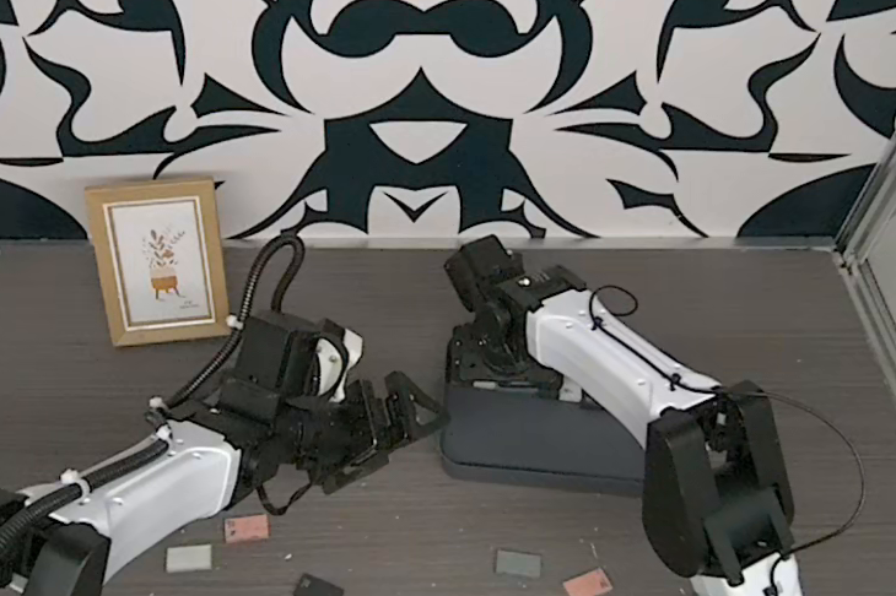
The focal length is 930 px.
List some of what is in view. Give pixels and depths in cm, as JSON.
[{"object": "black eraser", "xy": [318, 592], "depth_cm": 93.0}, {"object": "pink eraser", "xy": [578, 590], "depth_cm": 92.7}, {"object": "wooden picture frame", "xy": [163, 263], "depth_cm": 108.1}]
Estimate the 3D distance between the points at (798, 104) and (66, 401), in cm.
90.4
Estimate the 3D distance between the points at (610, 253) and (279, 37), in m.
0.52
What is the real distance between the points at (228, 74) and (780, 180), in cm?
70.9
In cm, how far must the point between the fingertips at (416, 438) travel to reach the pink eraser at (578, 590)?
22.6
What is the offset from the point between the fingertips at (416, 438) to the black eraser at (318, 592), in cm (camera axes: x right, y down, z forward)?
-9.7, 15.8, 3.3
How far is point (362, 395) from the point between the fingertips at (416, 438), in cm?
11.0
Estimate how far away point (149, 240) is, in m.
1.07
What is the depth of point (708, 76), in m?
1.08
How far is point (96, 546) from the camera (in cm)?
49.2
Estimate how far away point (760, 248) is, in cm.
125.8
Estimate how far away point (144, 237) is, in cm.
106.9
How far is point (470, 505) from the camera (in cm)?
98.8
